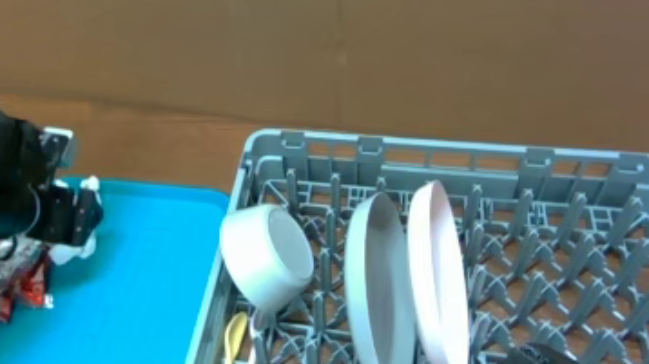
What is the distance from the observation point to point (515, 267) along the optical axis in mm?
709

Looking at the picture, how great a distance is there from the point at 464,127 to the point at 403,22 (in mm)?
187

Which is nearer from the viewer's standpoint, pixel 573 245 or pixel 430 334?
pixel 430 334

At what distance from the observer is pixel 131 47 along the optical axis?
0.84 m

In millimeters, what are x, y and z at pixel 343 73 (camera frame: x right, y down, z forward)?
(23, -147, 803)

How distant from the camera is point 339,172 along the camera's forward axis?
761mm

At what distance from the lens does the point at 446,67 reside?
76.5 centimetres

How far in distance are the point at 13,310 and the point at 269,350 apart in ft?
1.07

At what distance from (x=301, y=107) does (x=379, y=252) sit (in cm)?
34.5

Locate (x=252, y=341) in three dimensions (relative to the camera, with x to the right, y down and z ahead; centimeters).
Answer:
(-7.6, 16.6, 61.6)

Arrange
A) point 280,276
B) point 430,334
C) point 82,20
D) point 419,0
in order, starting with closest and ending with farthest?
1. point 430,334
2. point 280,276
3. point 419,0
4. point 82,20

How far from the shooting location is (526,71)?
74.9cm

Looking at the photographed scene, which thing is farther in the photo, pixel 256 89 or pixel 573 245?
pixel 256 89

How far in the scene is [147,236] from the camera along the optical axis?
75.4 centimetres

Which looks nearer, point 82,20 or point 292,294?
point 292,294

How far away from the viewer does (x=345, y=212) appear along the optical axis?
76.4 cm

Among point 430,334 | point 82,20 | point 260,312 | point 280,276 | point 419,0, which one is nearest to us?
point 430,334

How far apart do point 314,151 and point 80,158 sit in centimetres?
37.4

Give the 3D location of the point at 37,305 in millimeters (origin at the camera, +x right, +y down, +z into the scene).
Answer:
(-353, 154, 683)

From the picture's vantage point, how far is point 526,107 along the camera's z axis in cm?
79.0

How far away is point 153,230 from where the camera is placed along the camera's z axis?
0.76m

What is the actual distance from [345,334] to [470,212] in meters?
0.22

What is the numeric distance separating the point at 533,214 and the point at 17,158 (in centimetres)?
59.2
